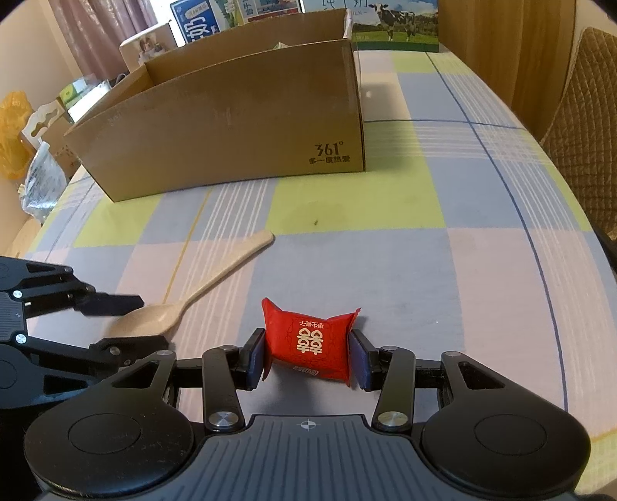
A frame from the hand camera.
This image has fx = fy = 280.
The depth of the spot at 405,63 is 40.1 centimeters.
The spot at 526,118 sits 61.0 centimeters from the camera.
Comparing the spot at 194,197 and the spot at 276,88, the smaller distance from the camera belongs to the spot at 276,88.
